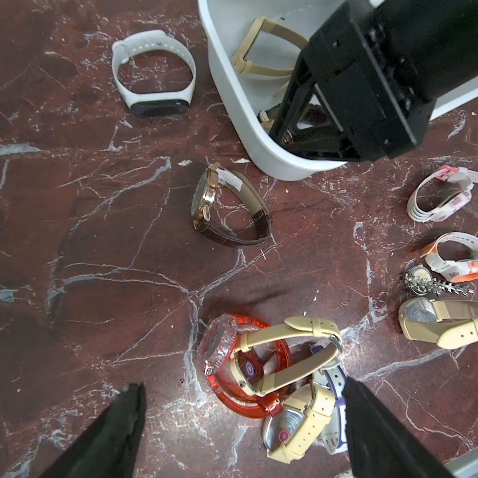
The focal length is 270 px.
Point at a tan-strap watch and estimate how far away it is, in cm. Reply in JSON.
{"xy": [291, 430], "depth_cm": 20.5}
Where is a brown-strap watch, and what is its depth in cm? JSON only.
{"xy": [216, 176], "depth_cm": 20.0}
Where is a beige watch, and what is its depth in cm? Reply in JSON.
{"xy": [451, 324], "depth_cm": 20.7}
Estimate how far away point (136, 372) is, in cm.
20.8
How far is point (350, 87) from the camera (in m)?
0.133
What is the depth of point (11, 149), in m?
0.208
